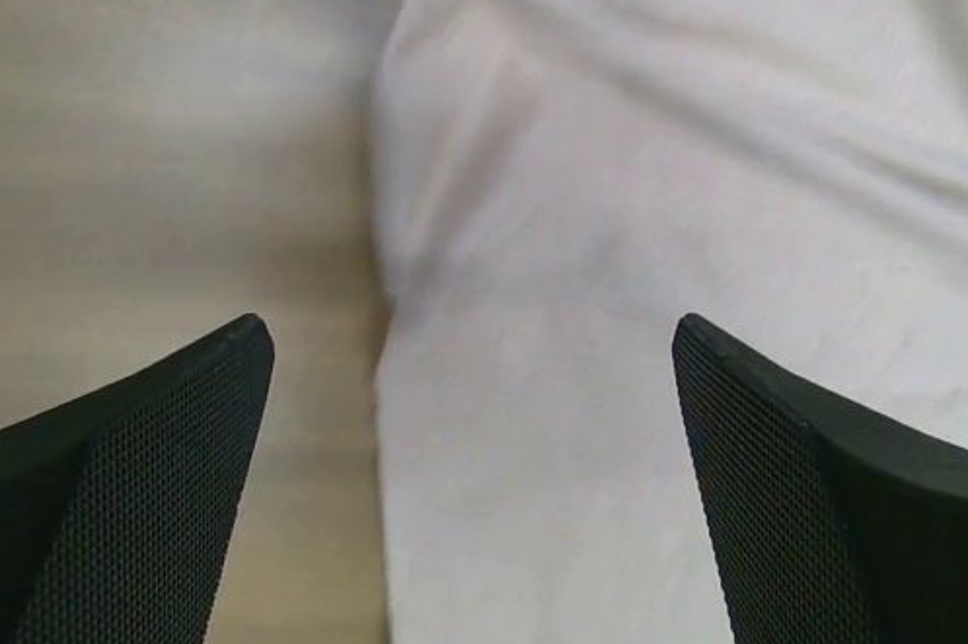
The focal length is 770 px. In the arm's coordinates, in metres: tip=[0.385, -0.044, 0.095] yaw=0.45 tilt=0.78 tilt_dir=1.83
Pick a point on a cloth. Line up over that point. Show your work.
Cloth: pixel (764, 71)
Going straight down, the gripper lands at: (429, 270)
Gap right in the picture: about 0.103 m
Gap up in the picture: about 0.060 m
Picture right, in the arm's axes = (cos(yaw), sin(yaw)) = (cos(0.45), sin(0.45)) = (0.900, 0.435)
Picture up, in the arm's axes = (-sin(yaw), cos(yaw)) = (-0.435, 0.900)
Move = gap right * picture right + gap up * picture up = 0.103 * (0.900, 0.435) + 0.060 * (-0.435, 0.900) = (0.067, 0.099) m
Goal = tip + move = (0.385, -0.044) + (0.067, 0.099) = (0.452, 0.055) m
Length of the move = sqrt(0.067^2 + 0.099^2) = 0.120 m
Lined up already (within 0.02 m)? 0.120 >= 0.02, so no
